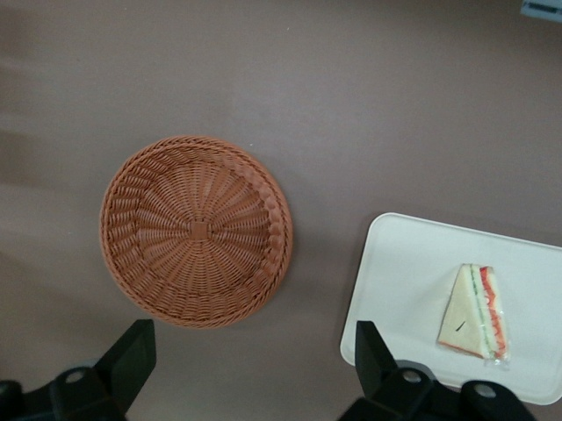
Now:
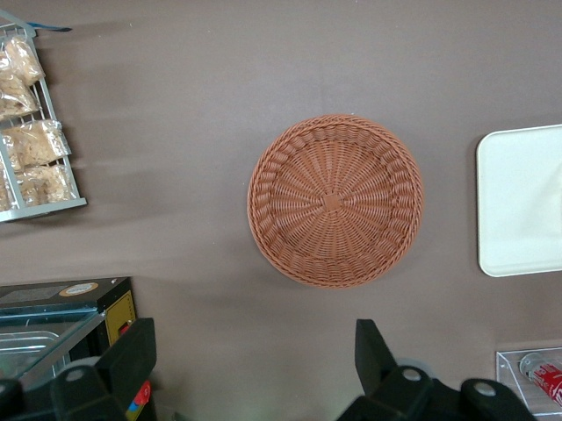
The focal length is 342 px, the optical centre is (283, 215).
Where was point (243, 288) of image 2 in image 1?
[88, 290]
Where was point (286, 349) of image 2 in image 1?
hidden
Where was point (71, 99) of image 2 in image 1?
out of view
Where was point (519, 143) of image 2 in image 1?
[417, 233]
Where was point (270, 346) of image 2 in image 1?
hidden
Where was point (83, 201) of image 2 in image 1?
out of view
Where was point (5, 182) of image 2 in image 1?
out of view
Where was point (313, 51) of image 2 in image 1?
[228, 66]
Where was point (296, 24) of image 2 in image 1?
[218, 32]
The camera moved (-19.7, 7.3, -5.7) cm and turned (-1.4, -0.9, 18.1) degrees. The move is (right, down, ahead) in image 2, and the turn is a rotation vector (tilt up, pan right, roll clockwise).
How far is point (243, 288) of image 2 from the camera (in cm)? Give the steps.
In image 1: (88, 290)
Lens distortion: small
Without the rotation = (88, 290) rotated by (1.4, 0.9, -18.1) degrees = (127, 336)
Shift in x = 127 - 243 = -116 px
Pixels from centre = 127 - 283 = -156 px
Depth = (focal length · move right - pixels from centre · move ahead) / shift = (342 · (-19.7) - (-156) · (-5.7)) / (-116) = (-6737.4 - 889.2) / (-116) = -7626.6 / (-116) = 65.7 cm
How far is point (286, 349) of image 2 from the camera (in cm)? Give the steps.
In image 1: hidden, so can't triangulate
Depth ≈ 67.0 cm
